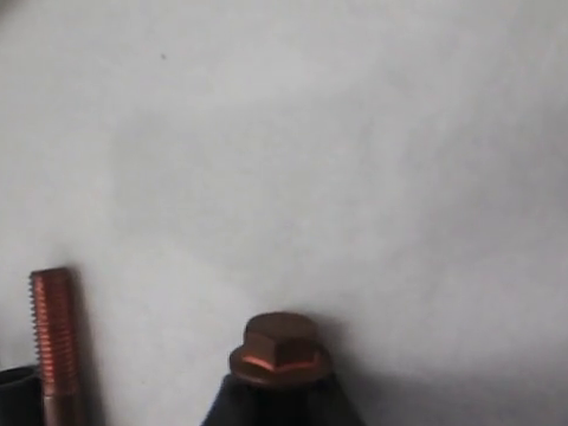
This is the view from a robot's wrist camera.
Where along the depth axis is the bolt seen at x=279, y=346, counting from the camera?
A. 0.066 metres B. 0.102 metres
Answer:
B. 0.102 metres
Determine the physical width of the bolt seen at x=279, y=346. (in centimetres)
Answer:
1.7 centimetres
